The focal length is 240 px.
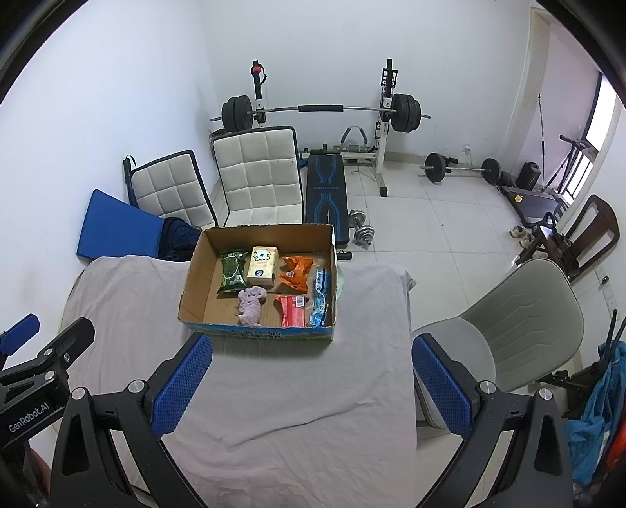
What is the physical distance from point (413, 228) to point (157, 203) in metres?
1.618

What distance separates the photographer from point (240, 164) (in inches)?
40.47

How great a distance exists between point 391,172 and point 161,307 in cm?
208.9

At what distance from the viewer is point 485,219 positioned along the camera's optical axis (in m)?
1.691

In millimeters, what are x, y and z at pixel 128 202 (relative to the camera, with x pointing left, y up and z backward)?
(889, 259, -896)

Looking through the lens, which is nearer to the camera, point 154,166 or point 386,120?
point 154,166

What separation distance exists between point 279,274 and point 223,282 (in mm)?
140

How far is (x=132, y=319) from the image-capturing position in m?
0.520

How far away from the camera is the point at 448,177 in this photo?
2048 mm

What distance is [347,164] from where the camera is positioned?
2.121 meters

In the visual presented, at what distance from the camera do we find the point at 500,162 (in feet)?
6.393

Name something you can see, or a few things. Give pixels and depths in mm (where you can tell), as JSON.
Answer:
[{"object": "orange packet", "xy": [295, 272], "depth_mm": 534}, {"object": "green packet", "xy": [232, 270], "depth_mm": 557}, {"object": "crumpled pink cloth", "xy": [250, 303], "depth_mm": 506}, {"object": "grey chair", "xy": [521, 313]}, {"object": "blue packet", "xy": [319, 297], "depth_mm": 529}, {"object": "barbell", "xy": [321, 108], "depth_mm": 1493}]

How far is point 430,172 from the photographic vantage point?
6.362 feet

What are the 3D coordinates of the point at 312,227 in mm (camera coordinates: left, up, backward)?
(2, 61, -557)

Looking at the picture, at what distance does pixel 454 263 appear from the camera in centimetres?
143.1

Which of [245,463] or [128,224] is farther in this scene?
[128,224]

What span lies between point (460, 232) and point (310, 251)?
1.502 m

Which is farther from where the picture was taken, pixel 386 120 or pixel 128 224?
pixel 386 120
